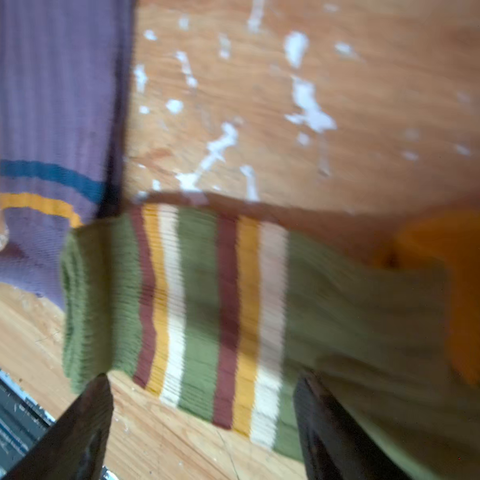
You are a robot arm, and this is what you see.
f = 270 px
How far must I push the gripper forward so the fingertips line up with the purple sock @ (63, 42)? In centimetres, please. 9.2
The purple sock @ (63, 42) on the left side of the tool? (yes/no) yes
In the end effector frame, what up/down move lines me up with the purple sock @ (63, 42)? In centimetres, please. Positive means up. 10.5
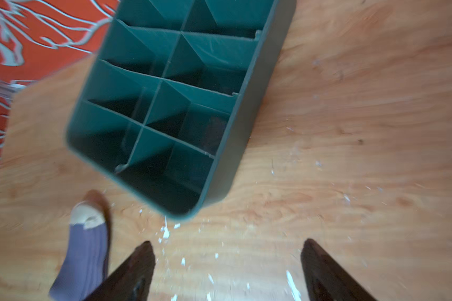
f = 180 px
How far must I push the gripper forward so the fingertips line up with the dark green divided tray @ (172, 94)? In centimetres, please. 18.4
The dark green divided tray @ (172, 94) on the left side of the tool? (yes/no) yes
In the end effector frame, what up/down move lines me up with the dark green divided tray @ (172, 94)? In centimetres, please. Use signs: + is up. 4.0
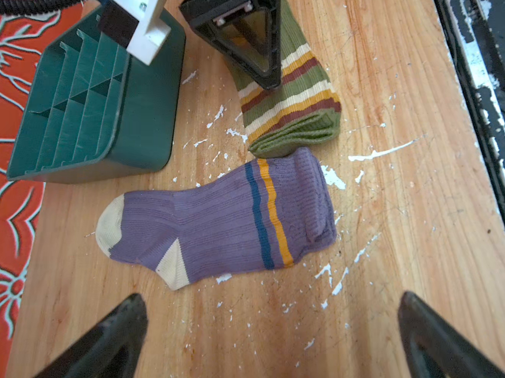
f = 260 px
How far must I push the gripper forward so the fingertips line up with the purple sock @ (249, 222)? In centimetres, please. 13.9
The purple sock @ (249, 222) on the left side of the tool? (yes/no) yes
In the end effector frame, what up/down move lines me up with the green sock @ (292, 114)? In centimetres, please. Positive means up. 1.2
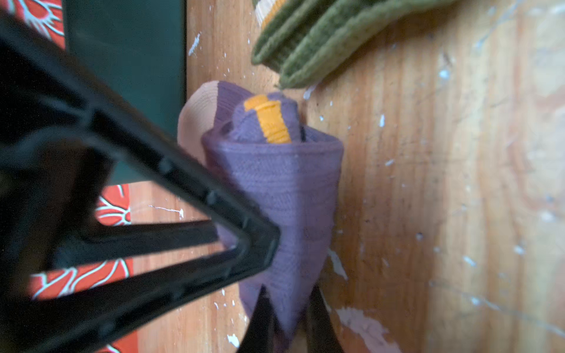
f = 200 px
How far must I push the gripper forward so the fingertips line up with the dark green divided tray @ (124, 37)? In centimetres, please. 13.2
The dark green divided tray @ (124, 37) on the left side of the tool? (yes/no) yes
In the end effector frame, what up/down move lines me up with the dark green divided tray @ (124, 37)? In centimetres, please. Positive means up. 10.6
